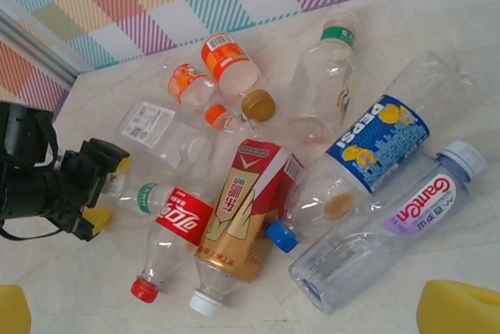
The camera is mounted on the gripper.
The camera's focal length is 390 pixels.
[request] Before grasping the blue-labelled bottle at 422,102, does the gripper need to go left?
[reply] Nope
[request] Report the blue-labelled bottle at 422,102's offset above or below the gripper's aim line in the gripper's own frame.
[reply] Down by 4.0 cm
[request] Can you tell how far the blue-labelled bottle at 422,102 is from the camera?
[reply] 35.3 cm
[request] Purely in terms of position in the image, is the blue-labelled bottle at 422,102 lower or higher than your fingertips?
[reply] Higher
